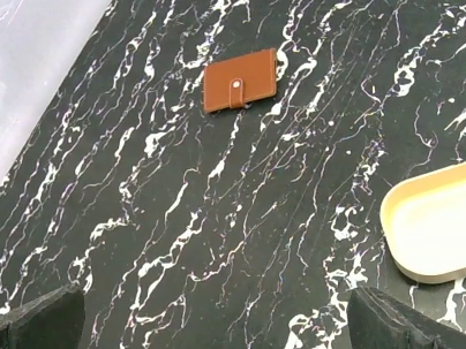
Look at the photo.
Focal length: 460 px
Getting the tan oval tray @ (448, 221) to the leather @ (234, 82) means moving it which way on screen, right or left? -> left
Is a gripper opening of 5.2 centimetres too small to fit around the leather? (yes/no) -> yes
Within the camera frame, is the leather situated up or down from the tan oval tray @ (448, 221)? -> up
